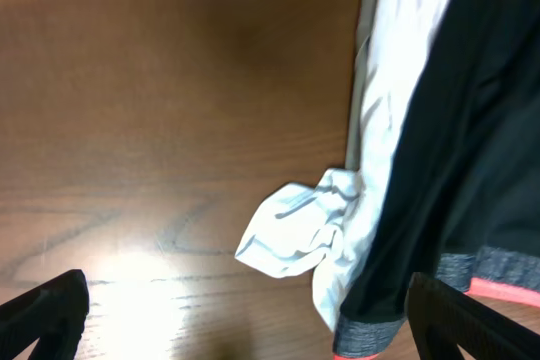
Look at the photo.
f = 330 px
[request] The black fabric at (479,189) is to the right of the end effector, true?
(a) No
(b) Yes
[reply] b
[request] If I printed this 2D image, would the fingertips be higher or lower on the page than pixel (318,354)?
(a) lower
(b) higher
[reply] b
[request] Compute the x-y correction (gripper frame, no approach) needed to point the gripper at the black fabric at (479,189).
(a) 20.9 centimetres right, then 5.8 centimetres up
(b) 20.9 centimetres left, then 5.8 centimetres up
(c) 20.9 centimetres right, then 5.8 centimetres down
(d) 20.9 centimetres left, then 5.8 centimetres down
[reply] c
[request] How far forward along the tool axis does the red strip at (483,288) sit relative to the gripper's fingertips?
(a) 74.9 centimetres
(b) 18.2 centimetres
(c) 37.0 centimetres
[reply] b
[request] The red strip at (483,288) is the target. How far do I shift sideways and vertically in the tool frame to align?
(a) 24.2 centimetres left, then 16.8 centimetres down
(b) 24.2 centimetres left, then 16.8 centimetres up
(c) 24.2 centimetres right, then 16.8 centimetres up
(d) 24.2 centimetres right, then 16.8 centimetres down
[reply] d
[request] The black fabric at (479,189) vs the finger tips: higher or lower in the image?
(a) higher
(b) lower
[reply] a
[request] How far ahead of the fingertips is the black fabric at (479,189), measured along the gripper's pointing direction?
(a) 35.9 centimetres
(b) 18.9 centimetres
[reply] b
